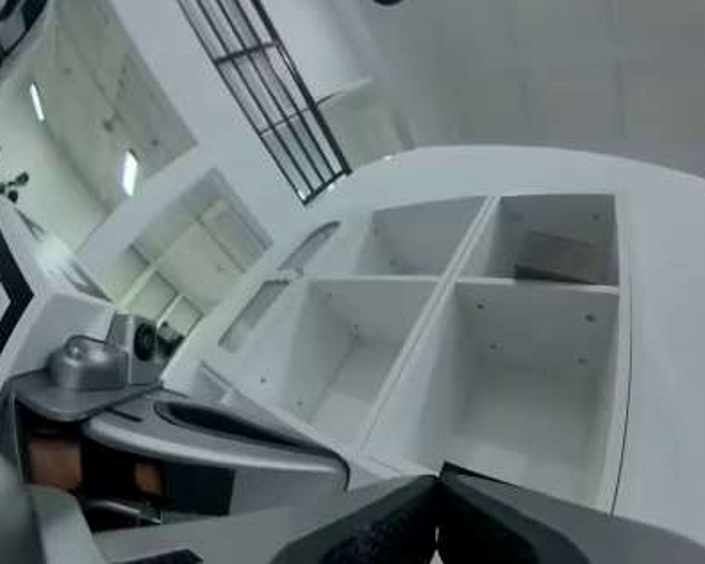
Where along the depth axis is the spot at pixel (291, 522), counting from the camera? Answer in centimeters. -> 6.0 centimeters
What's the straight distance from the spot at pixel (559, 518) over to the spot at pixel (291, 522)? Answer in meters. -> 0.079 meters
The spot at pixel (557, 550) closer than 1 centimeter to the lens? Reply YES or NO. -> NO
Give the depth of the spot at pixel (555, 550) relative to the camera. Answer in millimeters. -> 31 millimeters
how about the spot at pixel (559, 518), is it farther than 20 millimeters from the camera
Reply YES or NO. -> YES
